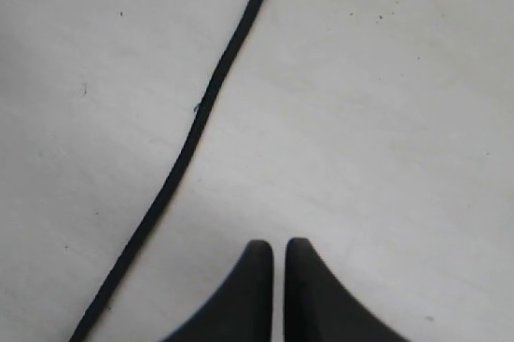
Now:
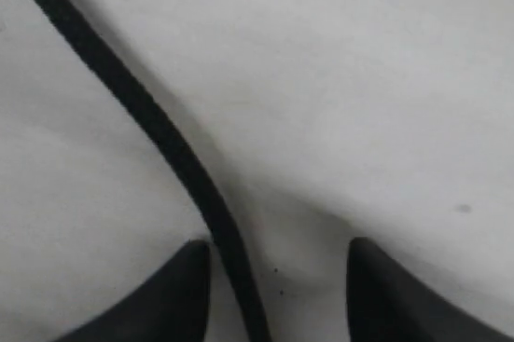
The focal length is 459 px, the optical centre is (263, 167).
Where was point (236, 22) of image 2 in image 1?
[314, 195]
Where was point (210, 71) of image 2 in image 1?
[297, 216]
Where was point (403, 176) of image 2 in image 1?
[395, 292]
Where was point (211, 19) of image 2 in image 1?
[302, 191]
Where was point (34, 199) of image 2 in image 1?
[191, 271]
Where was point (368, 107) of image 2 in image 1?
[378, 249]
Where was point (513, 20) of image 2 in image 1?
[458, 216]
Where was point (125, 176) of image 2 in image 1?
hidden
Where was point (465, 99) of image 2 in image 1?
[431, 254]
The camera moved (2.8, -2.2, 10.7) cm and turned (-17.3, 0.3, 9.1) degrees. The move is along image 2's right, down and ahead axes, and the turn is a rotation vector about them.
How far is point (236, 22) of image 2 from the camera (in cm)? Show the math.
Match in image 1: (314, 195)
Lens distortion: small
Without the rotation = (314, 195) rotated by (17.3, -0.3, -9.1) degrees = (306, 46)
Disparity in x = 306 - 236 = 70 px
Pixels from centre = 306 - 263 = 43 px
Depth = (focal length * move right - pixels from centre * move ahead) / disparity = (459 * 2.8 - 43 * 10.7) / 70 = (1285.2 - 460.1) / 70 = 825.1 / 70 = 11.8 cm
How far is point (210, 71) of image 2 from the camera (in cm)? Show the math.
Match in image 1: (297, 216)
Lens distortion: small
Without the rotation = (297, 216) rotated by (17.3, -0.3, -9.1) degrees = (291, 71)
Disparity in x = 291 - 210 = 81 px
Pixels from centre = 291 - 263 = 28 px
Depth = (focal length * move right - pixels from centre * move ahead) / disparity = (459 * 2.8 - 28 * 10.7) / 81 = (1285.2 - 299.6) / 81 = 985.6 / 81 = 12.2 cm
